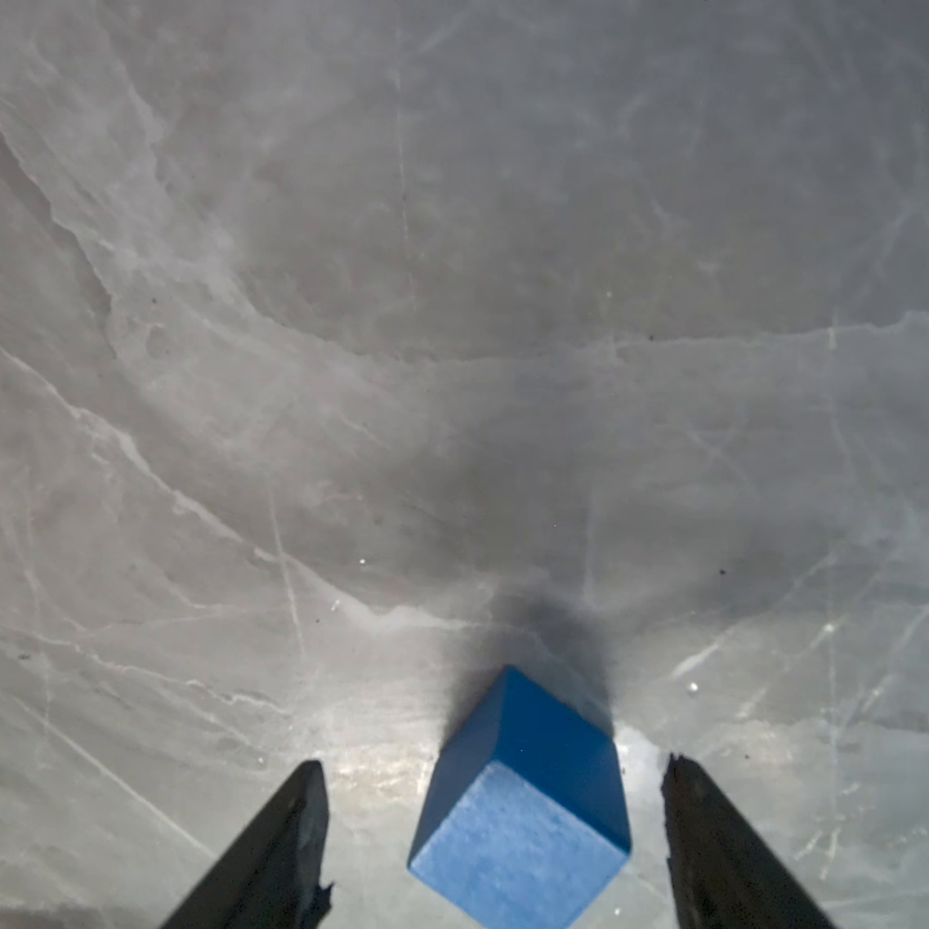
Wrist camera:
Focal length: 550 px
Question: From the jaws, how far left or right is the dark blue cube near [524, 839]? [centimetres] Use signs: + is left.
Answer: -0.6

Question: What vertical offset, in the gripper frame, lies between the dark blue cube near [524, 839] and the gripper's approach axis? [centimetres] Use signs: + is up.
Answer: -1.1

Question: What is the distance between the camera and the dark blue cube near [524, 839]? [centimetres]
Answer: 9.8

